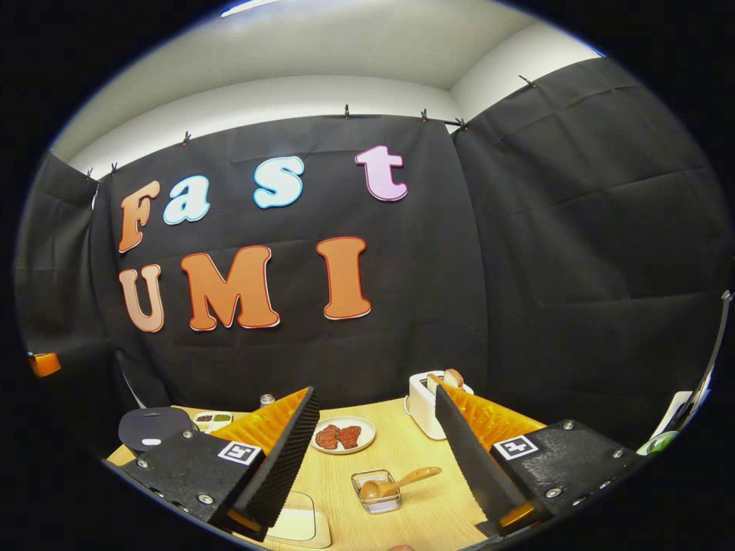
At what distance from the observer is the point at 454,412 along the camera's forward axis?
0.343 ft

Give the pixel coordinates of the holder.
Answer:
(383, 505)

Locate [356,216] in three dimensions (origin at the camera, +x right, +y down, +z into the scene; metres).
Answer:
(-0.040, -0.239, 0.861)

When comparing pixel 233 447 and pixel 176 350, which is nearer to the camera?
pixel 233 447

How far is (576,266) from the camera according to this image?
0.553 meters

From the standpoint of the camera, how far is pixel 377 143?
2.934 feet

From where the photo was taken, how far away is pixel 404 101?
0.993 meters

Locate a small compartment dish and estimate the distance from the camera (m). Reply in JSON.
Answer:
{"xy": [213, 418], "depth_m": 0.609}

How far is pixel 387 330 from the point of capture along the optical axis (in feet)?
2.833

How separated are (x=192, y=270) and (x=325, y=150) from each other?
720 millimetres

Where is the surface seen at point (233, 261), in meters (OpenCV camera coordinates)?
(-0.465, -0.058, 0.758)

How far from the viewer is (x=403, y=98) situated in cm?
99.7

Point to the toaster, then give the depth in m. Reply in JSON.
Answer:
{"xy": [427, 402], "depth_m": 0.505}

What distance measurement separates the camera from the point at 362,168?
873 millimetres

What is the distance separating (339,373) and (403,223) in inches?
26.38

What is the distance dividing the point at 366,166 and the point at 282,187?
33.3 cm

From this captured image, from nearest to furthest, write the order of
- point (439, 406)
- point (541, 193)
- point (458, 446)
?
point (458, 446) < point (439, 406) < point (541, 193)

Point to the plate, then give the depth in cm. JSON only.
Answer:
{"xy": [343, 435], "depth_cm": 55.2}

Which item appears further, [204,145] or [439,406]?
[204,145]

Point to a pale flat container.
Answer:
[298, 523]

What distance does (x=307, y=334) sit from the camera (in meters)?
0.808

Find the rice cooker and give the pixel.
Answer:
[154, 427]

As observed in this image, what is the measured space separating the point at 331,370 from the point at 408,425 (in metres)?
0.355
